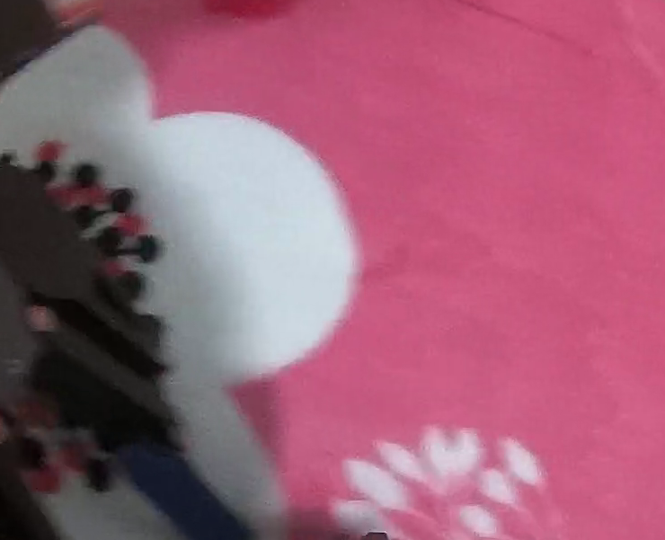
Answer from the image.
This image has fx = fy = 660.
Prompt: Could you estimate how far the surface at (x=396, y=476) is from the camera?
(A) 145 mm
(B) 358 mm
(C) 228 mm
(D) 93 mm
Response: (C) 228 mm

Prompt: Which has more distance from the camera: the surface at (x=449, y=295) or the surface at (x=499, y=40)?
(A) the surface at (x=449, y=295)
(B) the surface at (x=499, y=40)
Response: (B) the surface at (x=499, y=40)

Prompt: Do you think the surface at (x=514, y=452) or the surface at (x=304, y=12) is closer to the camera?
(A) the surface at (x=304, y=12)
(B) the surface at (x=514, y=452)
Response: (B) the surface at (x=514, y=452)

Prompt: How much more distant from the viewpoint is the surface at (x=471, y=175) than the surface at (x=358, y=420)?
(A) 68 mm
(B) 46 mm
(C) 31 mm
Response: (B) 46 mm

Prompt: Using depth, how far is the surface at (x=449, y=295) from the surface at (x=499, y=40)?
(A) 37 mm
(B) 137 mm
(C) 71 mm
(D) 19 mm
Response: (B) 137 mm

